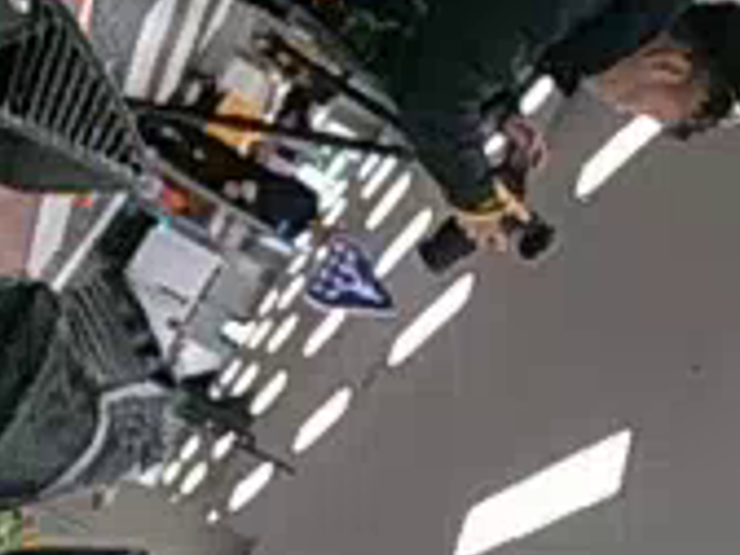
**Question:** Can you tell me whether the spot at (248, 363) or the spot at (403, 389) is closer to the camera?
**Answer:** The spot at (403, 389).

**Question:** Which is nearest the camera out of the spot at (213, 72) and the spot at (623, 143)?
**Answer:** The spot at (623, 143).

**Question:** Camera-to-spot at (499, 486) range?
**Answer:** 435cm.

